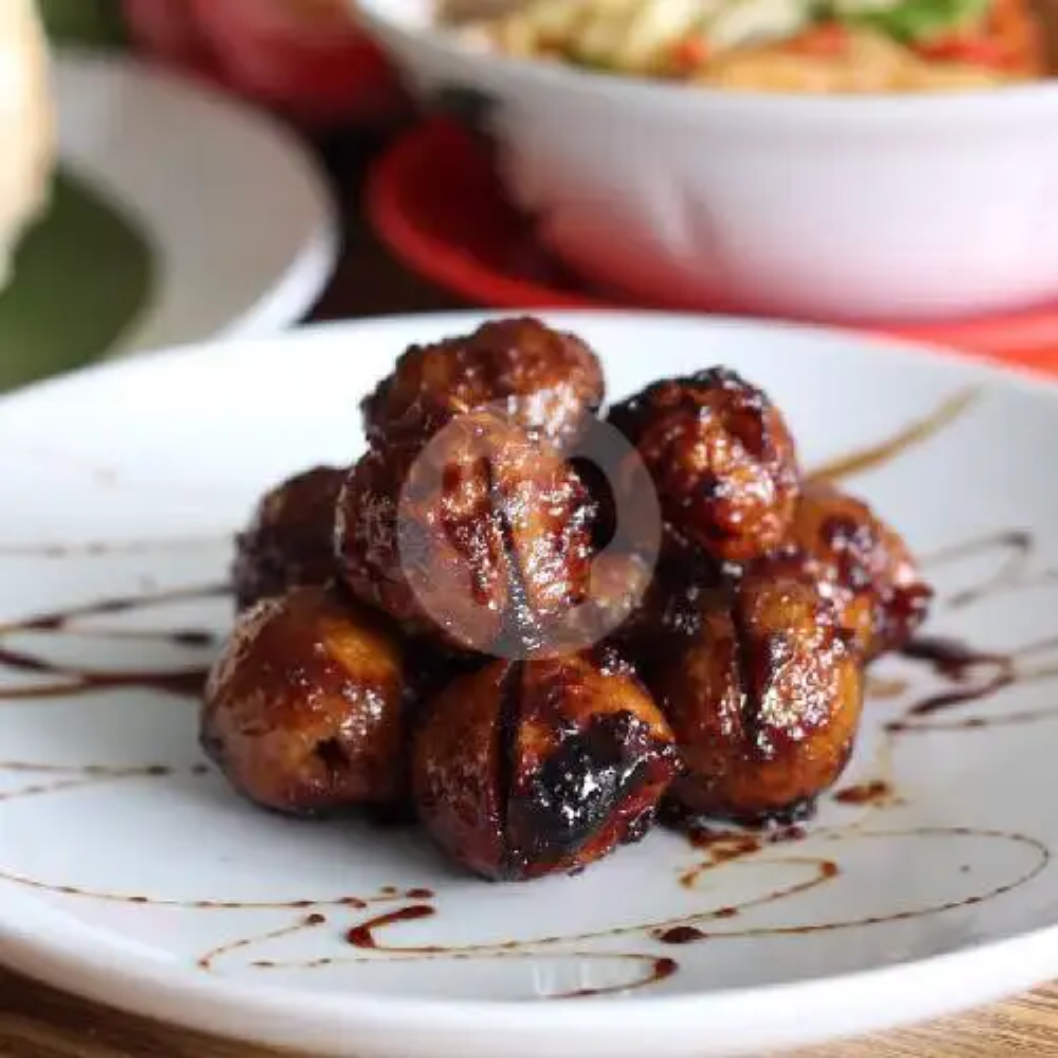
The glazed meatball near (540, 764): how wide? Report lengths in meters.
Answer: I'd put it at 0.042 m.
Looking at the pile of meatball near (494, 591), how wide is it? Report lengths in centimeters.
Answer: Around 11.7 cm across.
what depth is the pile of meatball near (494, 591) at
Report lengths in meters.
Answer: It's roughly 0.460 m from the lens.
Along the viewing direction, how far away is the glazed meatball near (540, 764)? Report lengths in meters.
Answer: Around 0.451 m.
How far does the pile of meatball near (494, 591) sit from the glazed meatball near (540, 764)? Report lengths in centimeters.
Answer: 3.0 cm or so.
